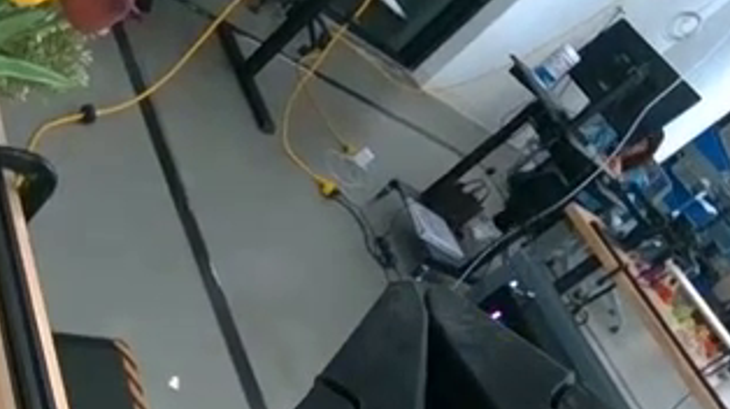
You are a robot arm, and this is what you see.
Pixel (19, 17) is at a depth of 0.4 m.
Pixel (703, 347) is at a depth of 2.9 m.
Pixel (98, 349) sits 1.8 m from the camera.
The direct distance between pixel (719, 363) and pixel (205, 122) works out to 2.2 m.
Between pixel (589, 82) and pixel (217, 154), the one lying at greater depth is pixel (589, 82).
